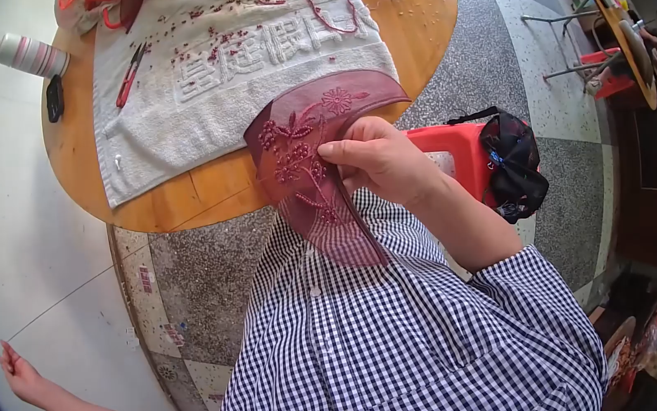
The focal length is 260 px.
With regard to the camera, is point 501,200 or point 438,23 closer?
point 438,23

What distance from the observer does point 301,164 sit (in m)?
0.221

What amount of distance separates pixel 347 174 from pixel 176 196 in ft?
0.693

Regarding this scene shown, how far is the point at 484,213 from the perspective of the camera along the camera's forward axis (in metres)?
0.237

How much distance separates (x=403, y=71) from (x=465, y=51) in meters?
1.071

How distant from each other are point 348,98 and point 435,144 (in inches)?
22.75

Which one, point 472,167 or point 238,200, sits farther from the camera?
point 472,167

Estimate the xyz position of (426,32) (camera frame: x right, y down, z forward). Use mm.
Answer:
(134, -230, 266)

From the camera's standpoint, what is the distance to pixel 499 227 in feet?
0.800

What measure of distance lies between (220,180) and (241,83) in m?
0.117

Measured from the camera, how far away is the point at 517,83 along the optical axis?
3.168 ft

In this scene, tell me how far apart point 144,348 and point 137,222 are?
135.4 centimetres

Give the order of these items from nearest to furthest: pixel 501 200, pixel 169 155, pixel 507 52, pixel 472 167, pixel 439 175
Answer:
1. pixel 439 175
2. pixel 169 155
3. pixel 501 200
4. pixel 472 167
5. pixel 507 52

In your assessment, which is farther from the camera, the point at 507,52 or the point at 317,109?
the point at 507,52

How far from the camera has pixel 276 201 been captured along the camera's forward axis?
231 millimetres

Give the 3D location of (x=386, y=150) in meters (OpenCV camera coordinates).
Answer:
(0.047, -0.044, 0.198)

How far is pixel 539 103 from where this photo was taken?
973mm

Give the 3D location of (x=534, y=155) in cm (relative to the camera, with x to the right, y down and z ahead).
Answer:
(50.2, -11.3, 45.9)

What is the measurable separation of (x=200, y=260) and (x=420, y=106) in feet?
3.832

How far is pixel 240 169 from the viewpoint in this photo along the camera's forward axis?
276mm

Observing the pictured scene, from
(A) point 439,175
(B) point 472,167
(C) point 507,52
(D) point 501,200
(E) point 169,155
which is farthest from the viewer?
(C) point 507,52

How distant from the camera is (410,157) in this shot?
0.200 m

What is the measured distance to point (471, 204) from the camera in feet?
0.750
